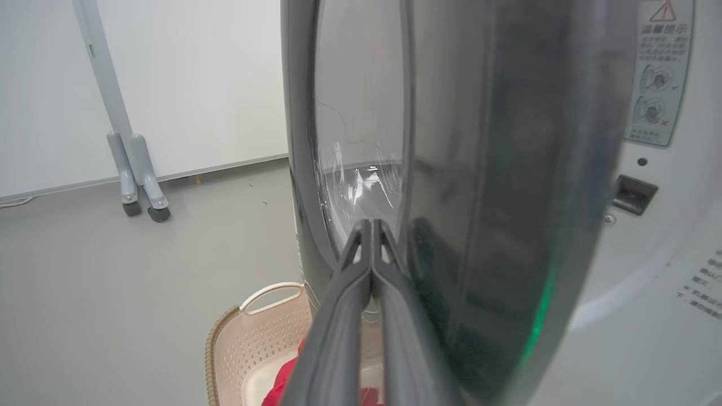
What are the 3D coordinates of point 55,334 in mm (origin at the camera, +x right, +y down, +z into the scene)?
(-608, 221, 520)

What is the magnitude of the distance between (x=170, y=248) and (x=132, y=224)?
0.237 meters

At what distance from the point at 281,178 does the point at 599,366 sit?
114.9 cm

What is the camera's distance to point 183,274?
0.685 meters

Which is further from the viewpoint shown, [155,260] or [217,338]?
[155,260]

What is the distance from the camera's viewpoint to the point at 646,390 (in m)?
0.174

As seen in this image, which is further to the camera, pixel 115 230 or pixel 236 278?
pixel 115 230

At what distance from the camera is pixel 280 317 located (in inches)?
17.50

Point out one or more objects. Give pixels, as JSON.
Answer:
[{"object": "grey wheeled stand", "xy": [148, 171]}]

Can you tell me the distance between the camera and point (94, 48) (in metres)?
0.747

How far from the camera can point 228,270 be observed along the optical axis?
71.4 centimetres

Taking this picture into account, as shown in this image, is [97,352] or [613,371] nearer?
[613,371]

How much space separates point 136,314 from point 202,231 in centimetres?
32.1

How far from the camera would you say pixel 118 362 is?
48.3cm

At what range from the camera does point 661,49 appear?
13.8cm

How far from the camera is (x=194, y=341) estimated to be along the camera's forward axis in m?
0.528

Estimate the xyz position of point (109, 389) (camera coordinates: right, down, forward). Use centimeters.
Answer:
(-42.0, 27.8, 44.2)

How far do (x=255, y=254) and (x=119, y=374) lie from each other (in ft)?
1.241
